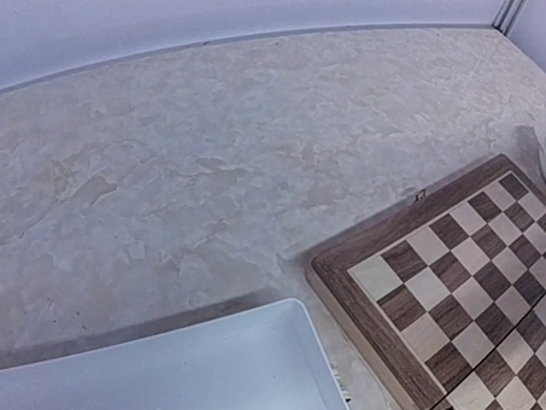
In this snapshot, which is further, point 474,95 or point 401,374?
point 474,95

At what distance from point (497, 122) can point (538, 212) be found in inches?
7.13

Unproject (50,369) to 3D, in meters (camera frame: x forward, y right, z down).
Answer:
(0.252, -0.156, 0.111)

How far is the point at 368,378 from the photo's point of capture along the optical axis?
0.968 ft

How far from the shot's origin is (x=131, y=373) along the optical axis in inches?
10.75

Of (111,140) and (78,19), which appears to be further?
(78,19)

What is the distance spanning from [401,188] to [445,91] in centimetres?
22.2

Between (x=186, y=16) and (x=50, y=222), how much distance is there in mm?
328

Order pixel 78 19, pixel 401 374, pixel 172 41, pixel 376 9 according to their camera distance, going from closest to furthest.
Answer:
pixel 401 374 → pixel 78 19 → pixel 172 41 → pixel 376 9

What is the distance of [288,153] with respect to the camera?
16.67 inches

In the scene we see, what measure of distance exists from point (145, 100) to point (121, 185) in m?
0.12

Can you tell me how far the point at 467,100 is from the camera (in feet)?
1.77

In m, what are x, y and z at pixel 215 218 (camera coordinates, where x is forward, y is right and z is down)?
(0.365, -0.050, 0.012)

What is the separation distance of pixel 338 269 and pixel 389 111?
9.96 inches

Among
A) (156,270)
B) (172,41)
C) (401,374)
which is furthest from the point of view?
(172,41)

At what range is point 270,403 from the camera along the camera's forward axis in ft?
0.90

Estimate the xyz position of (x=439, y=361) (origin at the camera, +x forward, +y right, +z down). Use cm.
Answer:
(28.2, 12.2, 11.4)

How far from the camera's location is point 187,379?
27.7cm

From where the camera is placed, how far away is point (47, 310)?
0.29 meters

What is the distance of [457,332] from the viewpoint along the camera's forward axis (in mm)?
299

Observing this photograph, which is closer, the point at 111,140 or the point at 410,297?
the point at 410,297

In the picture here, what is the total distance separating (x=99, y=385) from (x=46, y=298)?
84mm

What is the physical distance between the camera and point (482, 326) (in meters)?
0.30
